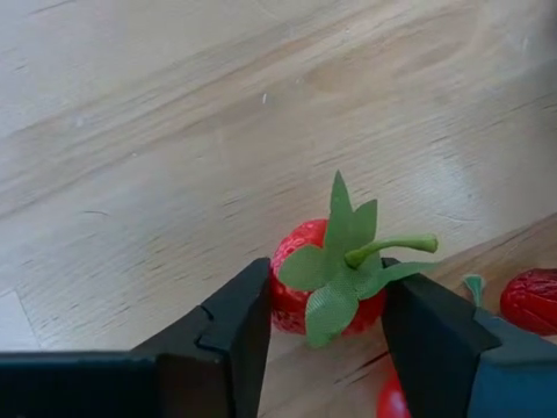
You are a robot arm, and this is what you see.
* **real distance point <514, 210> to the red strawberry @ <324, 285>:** 6.9 centimeters
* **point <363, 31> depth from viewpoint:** 11.4 centimeters
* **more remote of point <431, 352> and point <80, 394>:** point <431, 352>
